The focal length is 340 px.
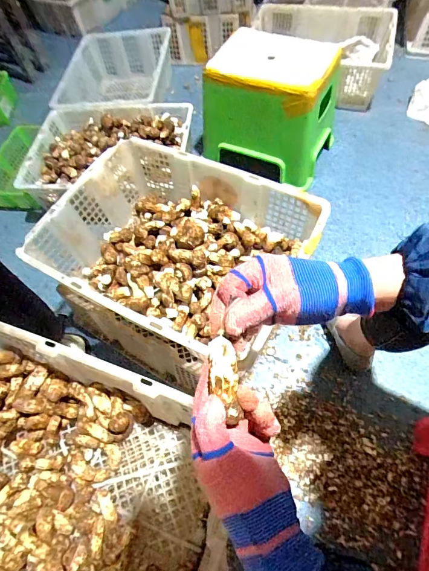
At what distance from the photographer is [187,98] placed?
5.181 ft

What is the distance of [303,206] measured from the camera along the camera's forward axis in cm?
64.1

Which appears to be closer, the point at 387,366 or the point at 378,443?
the point at 378,443

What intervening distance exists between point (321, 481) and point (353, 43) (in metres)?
1.526

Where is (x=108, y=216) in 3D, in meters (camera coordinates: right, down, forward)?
(-0.251, -0.164, 0.811)

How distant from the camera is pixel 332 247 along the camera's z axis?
3.108ft

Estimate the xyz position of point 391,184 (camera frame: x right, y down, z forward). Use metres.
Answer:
(0.539, -0.308, 1.043)

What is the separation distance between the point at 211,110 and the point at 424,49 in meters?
0.917

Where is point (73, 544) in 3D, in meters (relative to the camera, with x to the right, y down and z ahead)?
(-0.205, 0.377, 0.499)

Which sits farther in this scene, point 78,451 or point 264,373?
point 264,373

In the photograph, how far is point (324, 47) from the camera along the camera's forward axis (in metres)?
1.083

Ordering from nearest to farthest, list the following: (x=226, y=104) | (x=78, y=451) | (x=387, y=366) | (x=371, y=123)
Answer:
(x=78, y=451)
(x=387, y=366)
(x=226, y=104)
(x=371, y=123)

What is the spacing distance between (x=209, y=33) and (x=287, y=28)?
0.371 meters

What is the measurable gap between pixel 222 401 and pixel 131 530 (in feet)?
1.233

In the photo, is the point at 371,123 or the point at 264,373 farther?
the point at 371,123

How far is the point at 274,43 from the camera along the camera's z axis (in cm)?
105.8

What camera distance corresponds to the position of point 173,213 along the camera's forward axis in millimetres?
771

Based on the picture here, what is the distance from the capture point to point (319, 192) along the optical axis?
1.050 metres

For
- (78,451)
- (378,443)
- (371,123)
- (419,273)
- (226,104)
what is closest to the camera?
(419,273)

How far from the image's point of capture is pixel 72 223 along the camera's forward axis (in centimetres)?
71.9

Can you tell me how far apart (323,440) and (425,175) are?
2.726ft

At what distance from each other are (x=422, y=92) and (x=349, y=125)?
0.242m

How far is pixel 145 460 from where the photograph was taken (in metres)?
0.564
